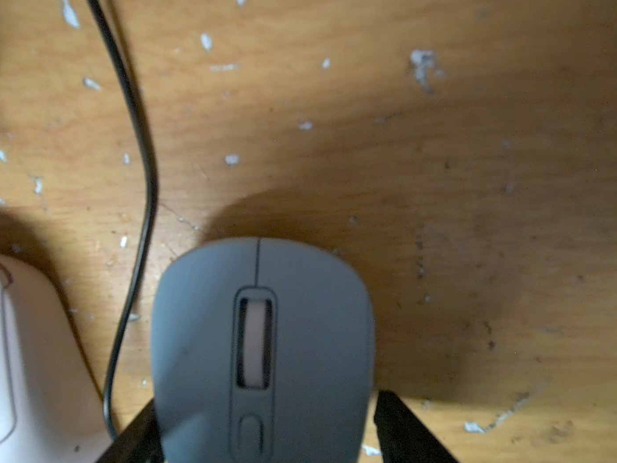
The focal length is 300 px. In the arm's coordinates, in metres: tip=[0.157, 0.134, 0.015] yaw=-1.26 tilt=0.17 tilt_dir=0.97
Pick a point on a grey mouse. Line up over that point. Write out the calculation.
Grey mouse: at (264, 325)
Spot straight below the gripper: (270, 383)
Error right in the picture ≈ 0.001 m
Error up in the picture ≈ 0.040 m
Picture right, in the arm's axes = (cos(yaw), sin(yaw)) = (cos(-1.26), sin(-1.26)) = (0.306, -0.952)
Picture up, in the arm's axes = (-sin(yaw), cos(yaw)) = (0.952, 0.306)
Move = error right × picture right + error up × picture up = 0.001 × (0.306, -0.952) + 0.040 × (0.952, 0.306) = (0.038, 0.011) m
Target = tip + move = (0.157, 0.134) + (0.038, 0.011) = (0.195, 0.145) m
Distance to move = √(0.038² + 0.011²) = 0.040 m
Lined up before the move (within 0.02 m)? 0.040 ≥ 0.02, so no
